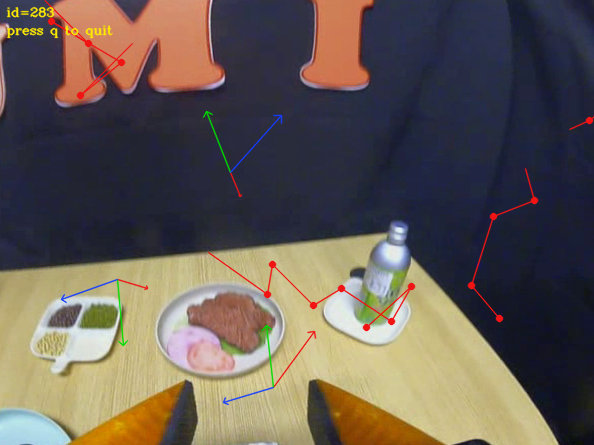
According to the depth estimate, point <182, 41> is 20.7 inches from the camera.
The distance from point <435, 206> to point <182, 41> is 29.7 inches.
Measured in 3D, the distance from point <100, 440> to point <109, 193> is 28.3 inches.
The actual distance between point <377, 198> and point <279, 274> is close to 13.0 inches.
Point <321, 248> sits 31.5 inches from the camera.
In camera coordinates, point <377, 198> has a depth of 31.8 inches.
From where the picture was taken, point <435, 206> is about 33.4 inches away.
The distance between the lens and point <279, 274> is 27.1 inches.
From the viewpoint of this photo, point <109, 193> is 26.4 inches away.
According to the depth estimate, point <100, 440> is 2.7 inches from the camera.
